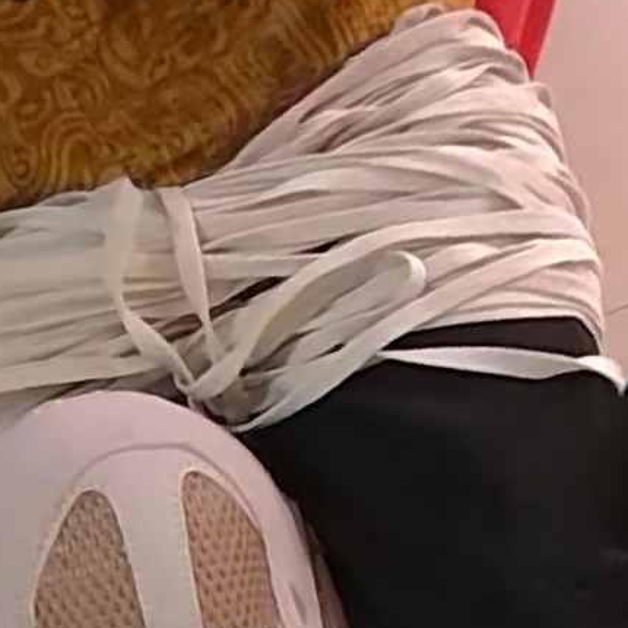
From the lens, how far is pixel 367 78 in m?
0.353

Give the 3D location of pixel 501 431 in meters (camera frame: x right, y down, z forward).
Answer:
(0.057, 0.036, 0.307)

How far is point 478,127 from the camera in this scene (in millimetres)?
349

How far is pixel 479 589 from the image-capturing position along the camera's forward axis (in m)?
0.300

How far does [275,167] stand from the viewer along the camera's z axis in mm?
338

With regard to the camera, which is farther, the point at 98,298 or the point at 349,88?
the point at 349,88

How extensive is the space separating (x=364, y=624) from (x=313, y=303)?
10.6 centimetres

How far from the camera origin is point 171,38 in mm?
341

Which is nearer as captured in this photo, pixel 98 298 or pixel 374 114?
pixel 98 298

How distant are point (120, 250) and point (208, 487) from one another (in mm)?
78

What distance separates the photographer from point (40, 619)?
0.261 m

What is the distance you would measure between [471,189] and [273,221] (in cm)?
6.6

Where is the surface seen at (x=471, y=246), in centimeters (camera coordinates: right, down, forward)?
(5.0, -2.1, 32.9)

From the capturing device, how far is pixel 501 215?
0.333m

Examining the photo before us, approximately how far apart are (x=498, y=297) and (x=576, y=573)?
3.49 inches

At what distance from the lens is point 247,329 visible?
33.1 centimetres

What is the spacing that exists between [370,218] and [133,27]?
0.101 m

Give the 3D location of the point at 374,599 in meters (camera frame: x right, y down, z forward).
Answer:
(0.019, 0.091, 0.311)

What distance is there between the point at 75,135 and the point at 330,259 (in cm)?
9.7

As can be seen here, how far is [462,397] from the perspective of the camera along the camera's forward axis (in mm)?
313
